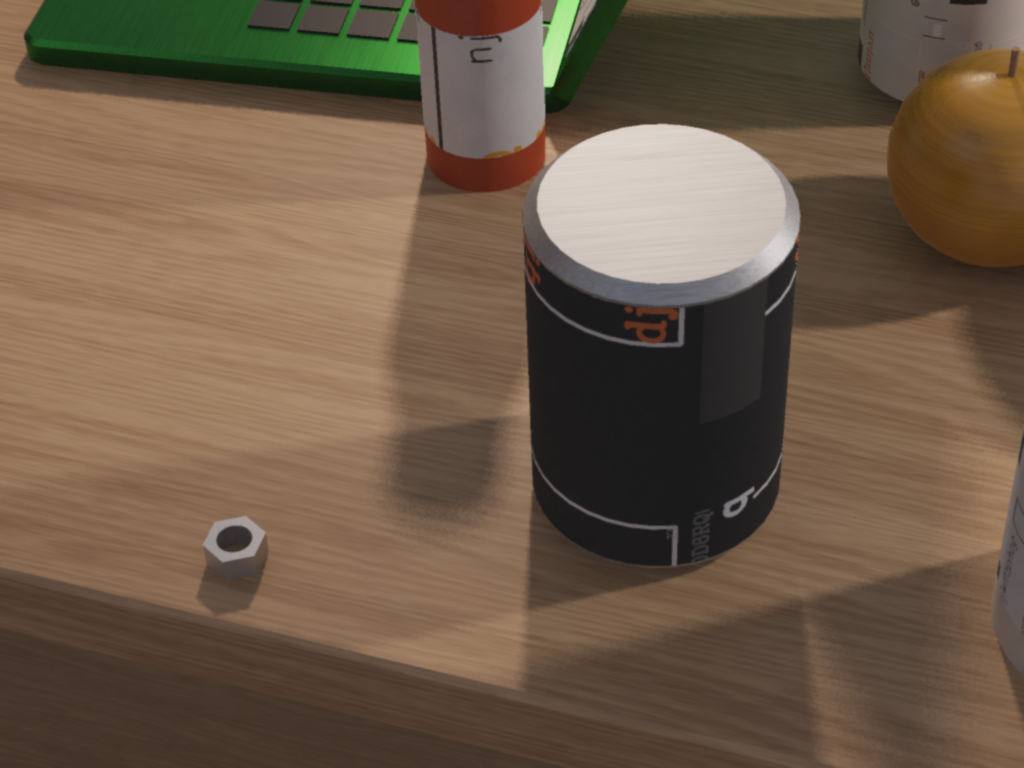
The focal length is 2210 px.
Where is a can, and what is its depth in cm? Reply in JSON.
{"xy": [658, 342], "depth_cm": 57.2}
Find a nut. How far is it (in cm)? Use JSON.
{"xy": [231, 537], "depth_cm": 64.8}
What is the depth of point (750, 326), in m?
0.58
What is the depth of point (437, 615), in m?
0.63
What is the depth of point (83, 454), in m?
0.68
